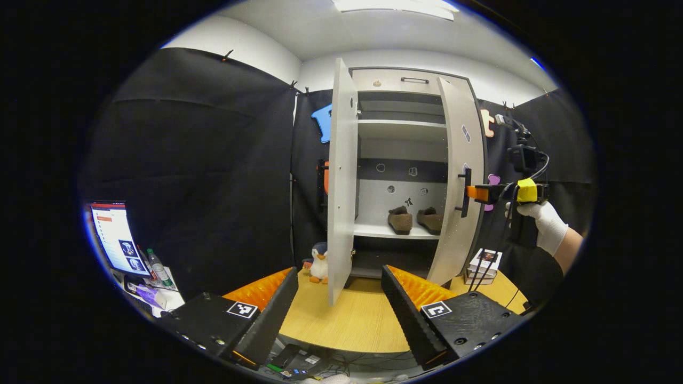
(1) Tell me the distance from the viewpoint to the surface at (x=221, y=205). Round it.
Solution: 0.61 m
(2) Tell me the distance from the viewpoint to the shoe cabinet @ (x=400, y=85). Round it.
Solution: 0.42 m
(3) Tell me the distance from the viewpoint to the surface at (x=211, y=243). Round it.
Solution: 0.56 m
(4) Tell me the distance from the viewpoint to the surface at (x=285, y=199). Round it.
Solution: 0.97 m
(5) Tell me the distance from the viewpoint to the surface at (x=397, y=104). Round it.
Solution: 0.53 m
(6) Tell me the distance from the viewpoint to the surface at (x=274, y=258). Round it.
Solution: 0.91 m
